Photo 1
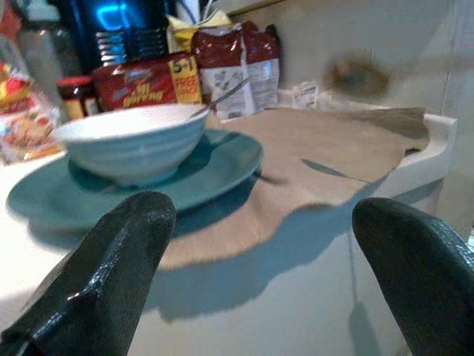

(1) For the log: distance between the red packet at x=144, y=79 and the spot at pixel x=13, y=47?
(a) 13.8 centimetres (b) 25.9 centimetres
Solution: b
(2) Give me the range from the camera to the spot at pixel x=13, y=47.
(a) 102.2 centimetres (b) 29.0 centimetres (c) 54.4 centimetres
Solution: c
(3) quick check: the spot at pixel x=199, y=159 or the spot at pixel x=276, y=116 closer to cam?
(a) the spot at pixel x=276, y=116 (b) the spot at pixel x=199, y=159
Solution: b
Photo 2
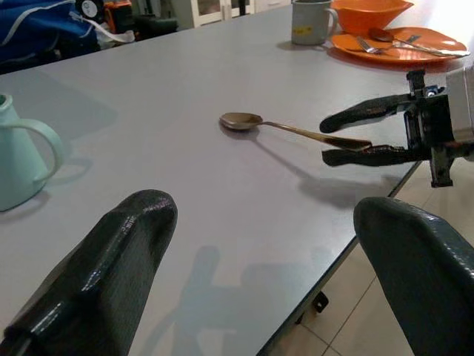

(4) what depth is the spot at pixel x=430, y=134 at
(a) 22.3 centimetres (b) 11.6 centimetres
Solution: a
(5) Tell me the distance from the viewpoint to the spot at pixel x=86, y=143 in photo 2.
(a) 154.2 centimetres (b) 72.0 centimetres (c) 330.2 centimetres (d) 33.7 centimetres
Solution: d
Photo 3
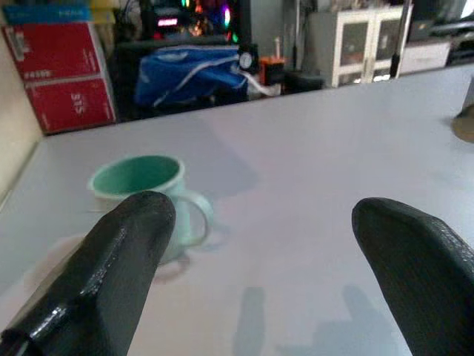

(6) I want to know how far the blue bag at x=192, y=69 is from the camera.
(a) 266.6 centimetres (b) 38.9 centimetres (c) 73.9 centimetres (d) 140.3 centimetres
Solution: c
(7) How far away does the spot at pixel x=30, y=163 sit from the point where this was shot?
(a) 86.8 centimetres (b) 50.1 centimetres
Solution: b
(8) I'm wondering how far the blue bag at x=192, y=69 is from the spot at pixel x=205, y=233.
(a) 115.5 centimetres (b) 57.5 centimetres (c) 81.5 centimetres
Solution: b
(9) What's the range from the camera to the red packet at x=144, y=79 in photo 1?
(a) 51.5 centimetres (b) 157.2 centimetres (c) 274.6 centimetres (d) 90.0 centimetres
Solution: a
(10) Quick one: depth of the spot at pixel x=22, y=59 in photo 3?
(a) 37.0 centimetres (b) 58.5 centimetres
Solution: b
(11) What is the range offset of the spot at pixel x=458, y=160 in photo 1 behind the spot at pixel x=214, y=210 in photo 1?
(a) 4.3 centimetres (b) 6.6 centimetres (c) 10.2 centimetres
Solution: c
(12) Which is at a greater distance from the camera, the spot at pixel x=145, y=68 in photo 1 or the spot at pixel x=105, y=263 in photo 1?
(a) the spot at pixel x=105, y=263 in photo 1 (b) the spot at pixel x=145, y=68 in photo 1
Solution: b
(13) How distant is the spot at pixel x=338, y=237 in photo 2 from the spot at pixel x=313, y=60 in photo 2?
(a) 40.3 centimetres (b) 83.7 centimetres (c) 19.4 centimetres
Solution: a
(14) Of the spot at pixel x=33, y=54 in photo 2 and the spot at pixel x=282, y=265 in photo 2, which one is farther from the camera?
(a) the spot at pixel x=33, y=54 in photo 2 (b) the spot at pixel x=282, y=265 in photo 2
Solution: a
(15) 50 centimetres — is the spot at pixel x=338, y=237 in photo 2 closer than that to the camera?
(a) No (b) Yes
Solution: b
